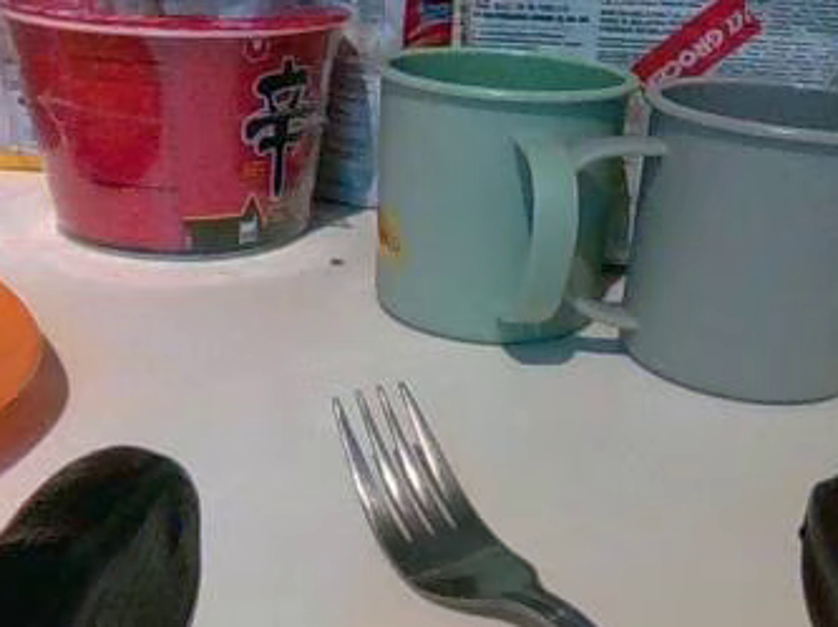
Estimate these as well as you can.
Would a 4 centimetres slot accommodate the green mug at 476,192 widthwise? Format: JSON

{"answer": false}

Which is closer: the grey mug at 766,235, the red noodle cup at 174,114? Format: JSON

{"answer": "grey mug"}

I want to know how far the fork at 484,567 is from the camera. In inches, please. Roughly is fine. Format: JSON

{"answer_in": 9}

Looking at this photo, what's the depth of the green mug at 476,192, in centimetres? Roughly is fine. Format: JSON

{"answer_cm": 31}

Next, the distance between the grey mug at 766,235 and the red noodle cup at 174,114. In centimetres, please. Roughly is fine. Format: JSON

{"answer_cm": 21}

